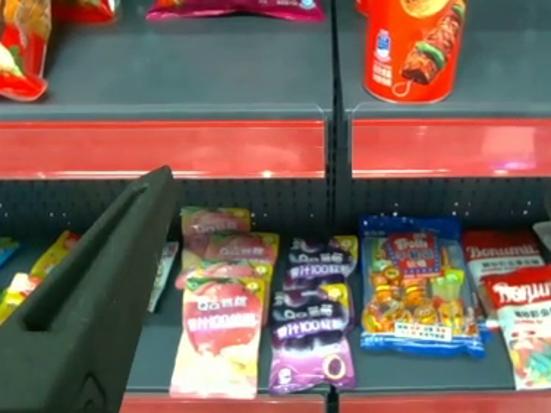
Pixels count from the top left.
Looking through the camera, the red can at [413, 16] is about 287 millimetres away.
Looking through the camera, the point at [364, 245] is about 727 millimetres away.
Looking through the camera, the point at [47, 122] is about 352 millimetres away.
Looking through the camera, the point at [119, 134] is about 342 millimetres away.
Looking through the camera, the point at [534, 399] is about 577 millimetres away.
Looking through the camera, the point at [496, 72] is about 352 millimetres away.
